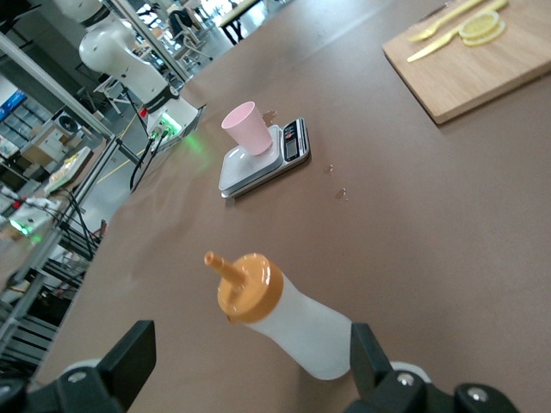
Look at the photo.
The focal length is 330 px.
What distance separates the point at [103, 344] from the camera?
61.1 centimeters

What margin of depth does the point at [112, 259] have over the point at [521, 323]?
55.9 centimeters

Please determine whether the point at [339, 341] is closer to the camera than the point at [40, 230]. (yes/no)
Yes

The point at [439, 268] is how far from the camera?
34.7 centimeters

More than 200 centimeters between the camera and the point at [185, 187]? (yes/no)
No

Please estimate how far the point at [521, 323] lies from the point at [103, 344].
64.3 centimeters

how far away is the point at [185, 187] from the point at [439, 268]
66.9 centimeters

